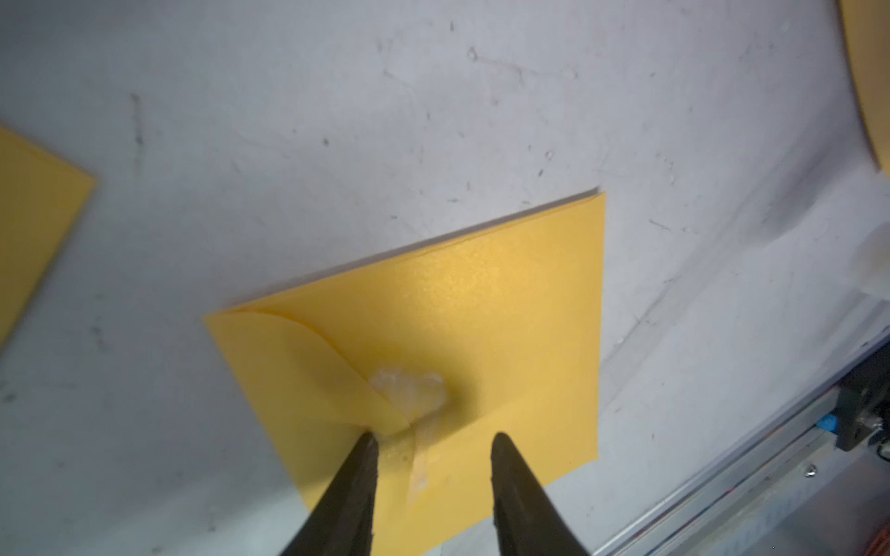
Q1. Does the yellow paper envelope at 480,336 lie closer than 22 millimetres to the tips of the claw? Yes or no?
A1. No

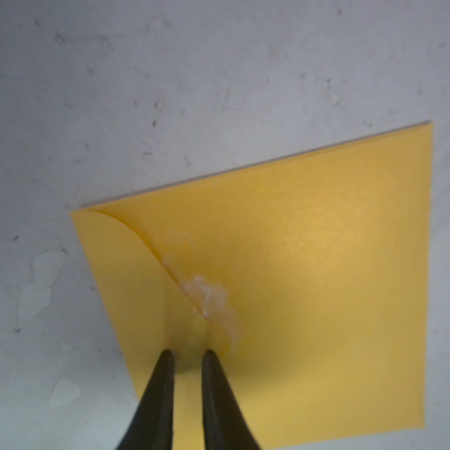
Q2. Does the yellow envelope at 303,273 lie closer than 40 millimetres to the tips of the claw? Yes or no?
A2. No

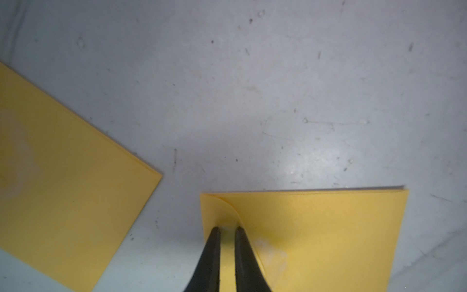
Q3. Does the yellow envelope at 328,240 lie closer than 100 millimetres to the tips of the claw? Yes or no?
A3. Yes

